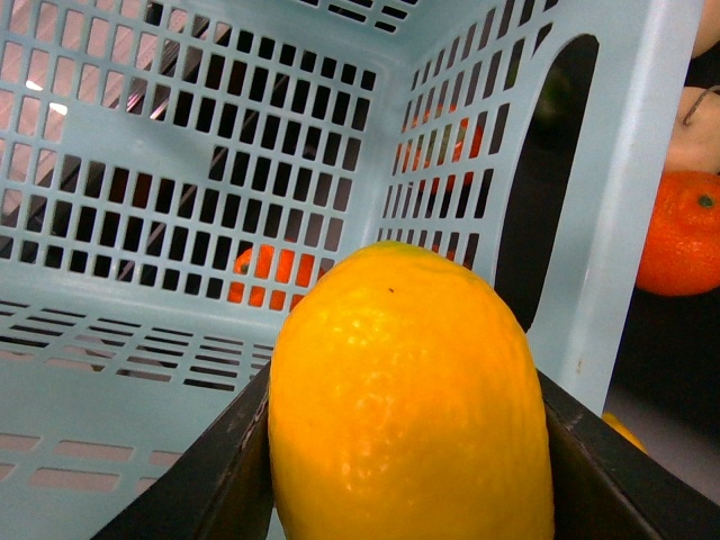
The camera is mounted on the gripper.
When the deep orange fruit at (243,261) is dragged toward the photo's centre, which side of it trails, right or left? Answer: left
If this photo were mirrored side-to-side, on which side of centre would the pale teal basket at (181,134) be: right or left? Answer: right
